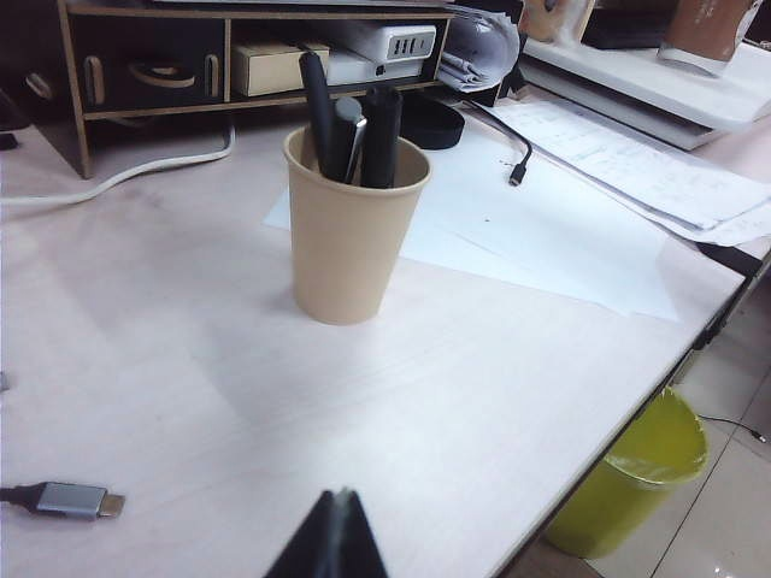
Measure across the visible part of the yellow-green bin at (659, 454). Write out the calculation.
Physical span ≈ 32.5 cm
Opposite edges: (572, 553), (695, 415)
Span in the image = √((695 - 572)² + (553 - 415)²) = 185 px
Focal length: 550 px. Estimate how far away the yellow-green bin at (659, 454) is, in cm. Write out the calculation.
Distance from the camera = focal length · physical span / span in the image = 550 · 32.5 / 185 = 96.6 cm
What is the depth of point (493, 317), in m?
0.345
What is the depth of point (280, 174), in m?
0.439
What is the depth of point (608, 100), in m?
0.734
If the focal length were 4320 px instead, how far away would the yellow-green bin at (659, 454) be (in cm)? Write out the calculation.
Distance from the camera = focal length · physical span / span in the image = 4320 · 32.5 / 185 = 758.9 cm
